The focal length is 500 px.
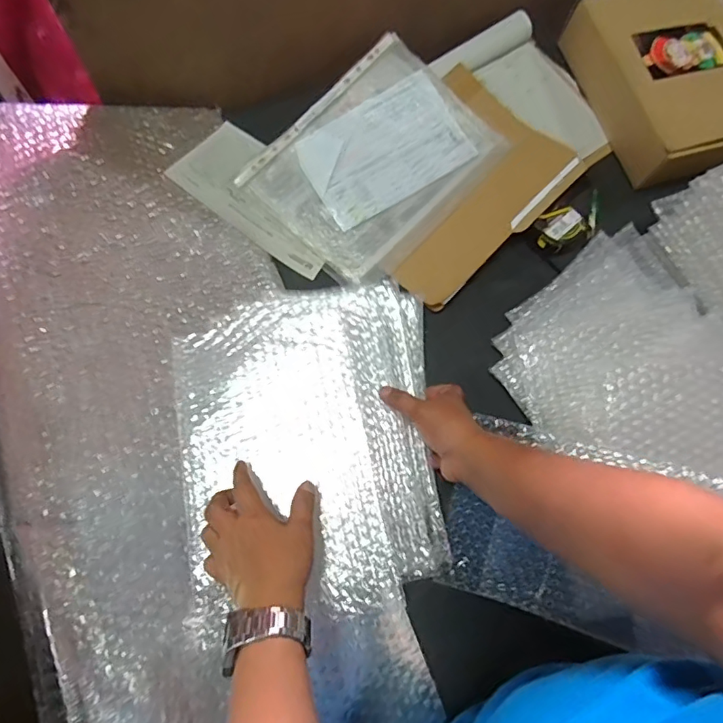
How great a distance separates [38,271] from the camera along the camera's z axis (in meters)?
0.508

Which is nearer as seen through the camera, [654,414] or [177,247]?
[654,414]

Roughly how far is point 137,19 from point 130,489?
529 millimetres

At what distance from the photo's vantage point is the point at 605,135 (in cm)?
71.5

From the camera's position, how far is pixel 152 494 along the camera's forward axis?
476mm

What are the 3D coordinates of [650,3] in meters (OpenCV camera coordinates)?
(0.384, -0.476, 0.671)

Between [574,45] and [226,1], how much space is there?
48.2cm

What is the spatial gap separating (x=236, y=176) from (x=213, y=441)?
1.122ft

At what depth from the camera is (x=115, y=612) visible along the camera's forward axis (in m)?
0.428

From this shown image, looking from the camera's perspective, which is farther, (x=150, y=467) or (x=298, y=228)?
(x=298, y=228)

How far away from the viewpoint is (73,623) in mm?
411

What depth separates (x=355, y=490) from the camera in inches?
19.45

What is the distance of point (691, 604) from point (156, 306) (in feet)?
1.717

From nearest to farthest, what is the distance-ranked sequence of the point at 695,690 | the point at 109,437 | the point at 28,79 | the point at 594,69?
1. the point at 695,690
2. the point at 109,437
3. the point at 594,69
4. the point at 28,79

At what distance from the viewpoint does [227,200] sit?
631 mm

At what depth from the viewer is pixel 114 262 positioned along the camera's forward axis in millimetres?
546

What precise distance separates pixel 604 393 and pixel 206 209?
19.53 inches

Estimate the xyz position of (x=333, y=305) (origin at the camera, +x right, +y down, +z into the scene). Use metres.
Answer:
(-0.031, -0.061, 0.551)

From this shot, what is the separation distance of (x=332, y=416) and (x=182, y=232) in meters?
0.281

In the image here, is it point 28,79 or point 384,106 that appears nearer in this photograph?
point 384,106

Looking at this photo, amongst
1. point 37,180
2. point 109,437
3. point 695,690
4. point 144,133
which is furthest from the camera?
point 144,133

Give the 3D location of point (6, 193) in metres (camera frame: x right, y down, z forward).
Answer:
(-0.367, -0.174, 0.522)

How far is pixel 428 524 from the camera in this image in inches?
19.98
